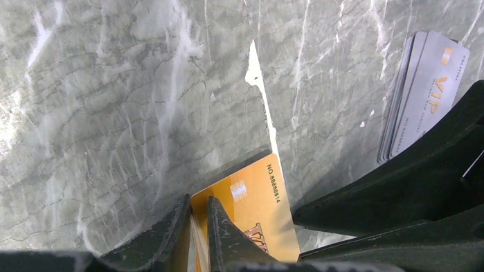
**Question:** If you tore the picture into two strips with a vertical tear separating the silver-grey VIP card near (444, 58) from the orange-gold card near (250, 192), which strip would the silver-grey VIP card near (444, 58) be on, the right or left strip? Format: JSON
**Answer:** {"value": "right"}

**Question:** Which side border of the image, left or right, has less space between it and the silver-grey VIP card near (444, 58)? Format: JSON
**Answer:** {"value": "right"}

